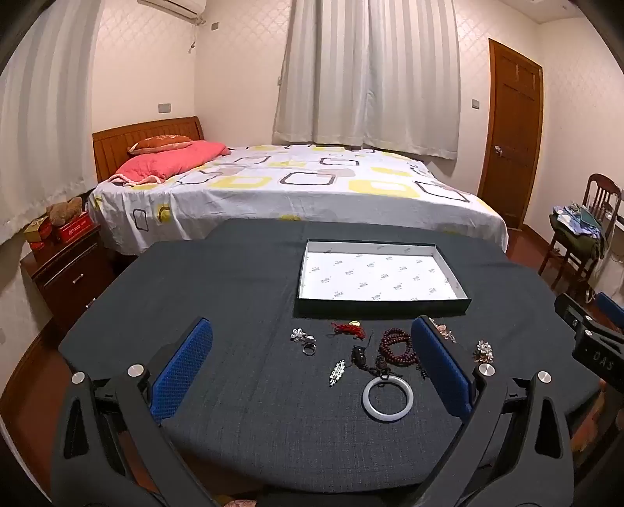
<question>In this picture, how far from the camera is the surface at (369, 211)? Round it.</question>
<answer>The surface at (369, 211) lies at roughly 78 centimetres from the camera.</answer>
<question>In this picture, how far from the camera is the surface at (447, 378)? Round it.</question>
<answer>The surface at (447, 378) lies at roughly 7 centimetres from the camera.</answer>
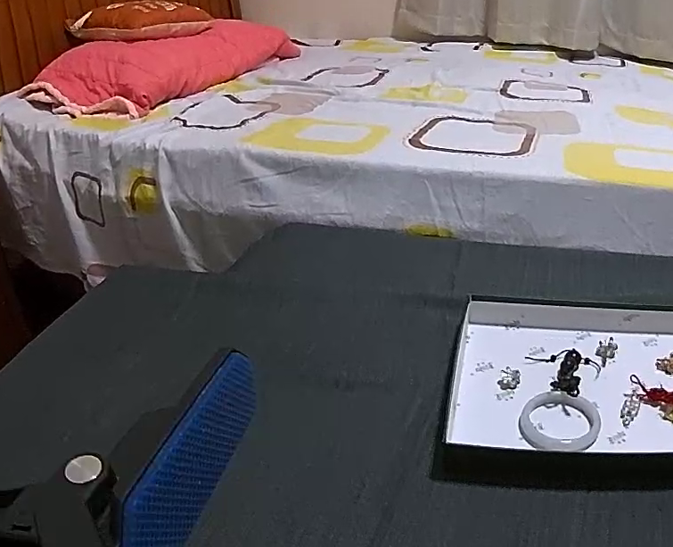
<question>In this picture, how far from the camera is the surface at (104, 45)? Round it.</question>
<answer>The surface at (104, 45) lies at roughly 137 centimetres from the camera.</answer>
<question>In this picture, how far from the camera is the surface at (306, 461)? Round it.</question>
<answer>The surface at (306, 461) lies at roughly 44 centimetres from the camera.</answer>
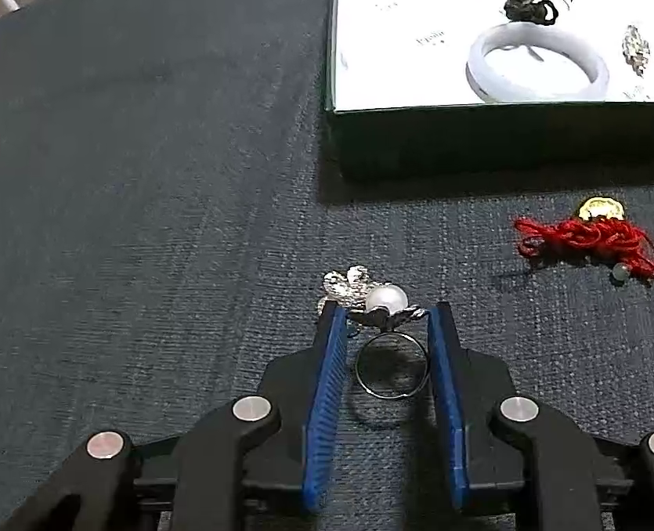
<question>In this picture, how far from the camera is the surface at (250, 234)? Round it.</question>
<answer>The surface at (250, 234) lies at roughly 18 centimetres from the camera.</answer>
<question>In this picture, how far from the camera is the surface at (223, 284)? Round it.</question>
<answer>The surface at (223, 284) lies at roughly 17 centimetres from the camera.</answer>
